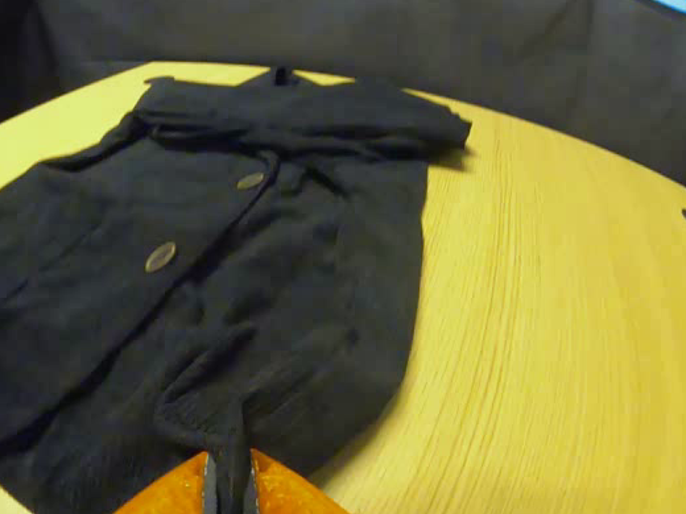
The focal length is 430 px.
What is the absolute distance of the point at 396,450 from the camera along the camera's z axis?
17.8 centimetres

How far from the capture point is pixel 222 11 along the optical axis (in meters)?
0.712

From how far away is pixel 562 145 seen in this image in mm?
573

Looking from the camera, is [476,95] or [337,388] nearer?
[337,388]

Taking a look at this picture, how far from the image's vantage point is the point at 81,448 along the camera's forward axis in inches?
5.62

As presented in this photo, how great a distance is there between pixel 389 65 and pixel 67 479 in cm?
79.0

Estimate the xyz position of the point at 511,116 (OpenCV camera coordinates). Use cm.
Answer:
(30.8, -28.0, 69.2)

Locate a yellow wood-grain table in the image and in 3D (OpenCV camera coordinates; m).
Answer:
(571, 356), at (0.148, 0.061, 0.240)

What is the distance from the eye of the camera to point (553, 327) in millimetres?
258

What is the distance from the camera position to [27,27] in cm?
74.2

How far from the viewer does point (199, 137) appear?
384 mm

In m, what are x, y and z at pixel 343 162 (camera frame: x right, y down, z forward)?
(0.004, -0.094, 0.377)

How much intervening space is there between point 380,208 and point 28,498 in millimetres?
301

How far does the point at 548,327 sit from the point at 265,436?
19.3 cm

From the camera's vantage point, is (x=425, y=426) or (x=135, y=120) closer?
(x=425, y=426)

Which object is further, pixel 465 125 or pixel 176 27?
pixel 176 27

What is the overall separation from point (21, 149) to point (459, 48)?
0.681m

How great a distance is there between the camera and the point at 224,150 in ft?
1.257
